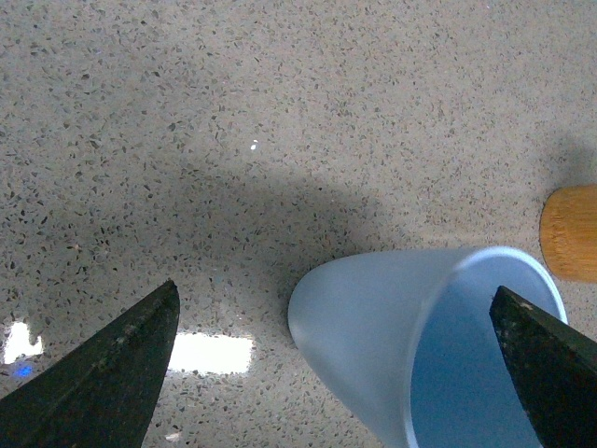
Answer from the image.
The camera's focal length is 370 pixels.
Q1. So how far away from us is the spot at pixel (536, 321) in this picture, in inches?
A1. Approximately 3 inches.

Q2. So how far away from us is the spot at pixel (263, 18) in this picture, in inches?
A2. Approximately 7 inches.

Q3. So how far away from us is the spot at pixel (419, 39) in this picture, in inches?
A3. Approximately 9 inches.

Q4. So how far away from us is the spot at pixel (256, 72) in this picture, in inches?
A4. Approximately 7 inches.

